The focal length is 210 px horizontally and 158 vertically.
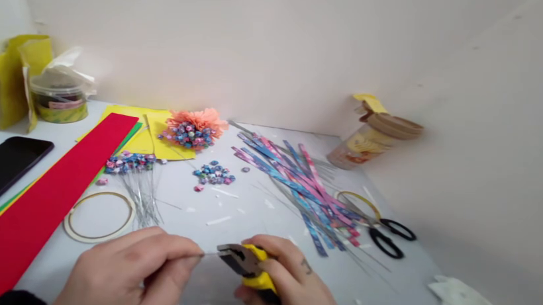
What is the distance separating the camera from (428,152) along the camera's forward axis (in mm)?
575

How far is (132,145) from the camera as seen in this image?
34.4 cm

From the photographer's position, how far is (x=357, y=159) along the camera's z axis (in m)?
0.577

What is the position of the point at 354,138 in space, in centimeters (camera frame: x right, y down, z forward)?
(17.2, -4.5, 55.9)

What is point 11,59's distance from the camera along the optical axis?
17.9 centimetres

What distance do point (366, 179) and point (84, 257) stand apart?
585 mm

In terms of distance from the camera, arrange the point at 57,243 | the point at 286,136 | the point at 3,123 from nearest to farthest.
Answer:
the point at 57,243 < the point at 3,123 < the point at 286,136

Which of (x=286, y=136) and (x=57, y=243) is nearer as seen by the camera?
(x=57, y=243)

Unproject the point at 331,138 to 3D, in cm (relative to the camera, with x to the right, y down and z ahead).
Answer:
(17.0, -6.3, 74.1)

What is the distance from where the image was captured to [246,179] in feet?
1.392

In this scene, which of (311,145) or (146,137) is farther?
(311,145)

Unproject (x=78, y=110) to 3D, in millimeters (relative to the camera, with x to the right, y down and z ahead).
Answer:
(-383, -108, 319)

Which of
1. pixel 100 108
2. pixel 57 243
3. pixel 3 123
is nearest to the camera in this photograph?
pixel 57 243

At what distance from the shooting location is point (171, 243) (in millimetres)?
138

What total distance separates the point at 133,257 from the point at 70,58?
0.485 meters

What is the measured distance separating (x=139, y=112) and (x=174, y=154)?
185mm

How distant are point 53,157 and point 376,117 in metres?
0.626

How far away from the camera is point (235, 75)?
1.848 feet

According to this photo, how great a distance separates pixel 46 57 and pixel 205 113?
1.154 feet

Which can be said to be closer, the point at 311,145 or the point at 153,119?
the point at 153,119

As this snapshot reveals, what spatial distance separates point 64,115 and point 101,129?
0.287ft

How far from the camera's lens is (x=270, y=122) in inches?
25.02

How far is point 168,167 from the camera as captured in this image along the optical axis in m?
0.357
